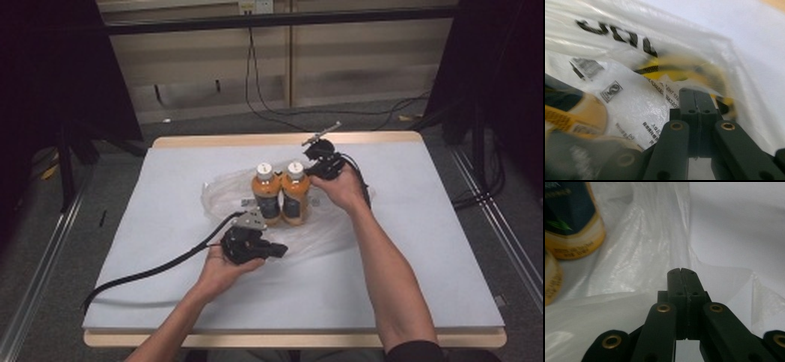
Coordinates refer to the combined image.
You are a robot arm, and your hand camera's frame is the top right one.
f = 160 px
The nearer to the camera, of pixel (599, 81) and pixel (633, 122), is pixel (633, 122).
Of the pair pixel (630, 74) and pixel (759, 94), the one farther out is pixel (630, 74).
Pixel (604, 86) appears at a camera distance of 7.1 inches.
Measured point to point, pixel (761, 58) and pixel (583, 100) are 6.9 inches apart.
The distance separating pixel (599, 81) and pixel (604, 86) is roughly 0.4 inches.
